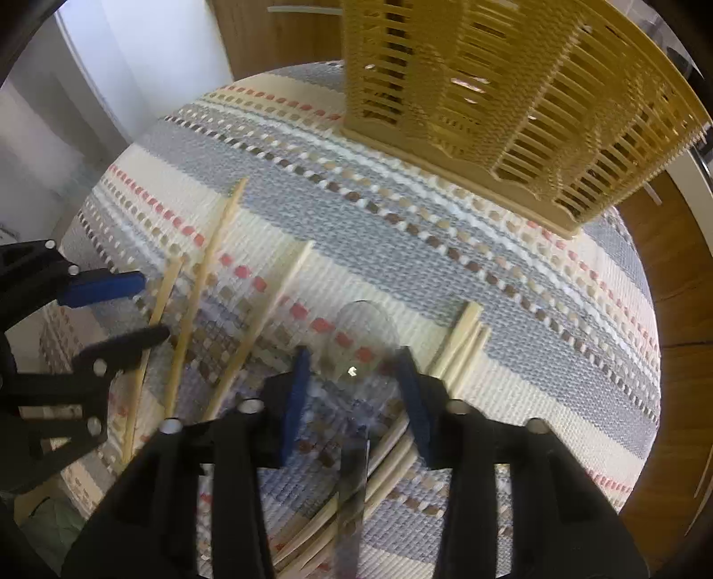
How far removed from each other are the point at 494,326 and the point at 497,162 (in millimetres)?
82

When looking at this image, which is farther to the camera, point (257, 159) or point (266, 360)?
point (257, 159)

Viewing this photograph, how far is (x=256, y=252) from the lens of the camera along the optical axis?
126 millimetres

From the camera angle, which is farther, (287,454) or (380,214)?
(380,214)

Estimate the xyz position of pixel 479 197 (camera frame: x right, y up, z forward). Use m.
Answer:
(0.070, 0.052, 0.137)

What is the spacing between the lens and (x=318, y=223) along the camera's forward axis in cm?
13.0

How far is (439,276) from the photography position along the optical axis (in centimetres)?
12.4

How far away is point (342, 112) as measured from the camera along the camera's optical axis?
0.153 m

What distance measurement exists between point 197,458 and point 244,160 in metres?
0.153

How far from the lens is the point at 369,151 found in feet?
0.472

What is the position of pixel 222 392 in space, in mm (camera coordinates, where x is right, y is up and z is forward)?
(-61, -47, 108)

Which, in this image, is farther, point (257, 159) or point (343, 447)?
point (257, 159)

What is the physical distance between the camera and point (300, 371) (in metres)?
0.099

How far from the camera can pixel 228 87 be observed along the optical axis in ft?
0.542

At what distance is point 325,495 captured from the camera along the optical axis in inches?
3.83

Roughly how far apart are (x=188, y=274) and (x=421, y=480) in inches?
5.95

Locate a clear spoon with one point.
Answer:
(356, 352)

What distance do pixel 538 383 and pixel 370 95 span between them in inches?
6.71
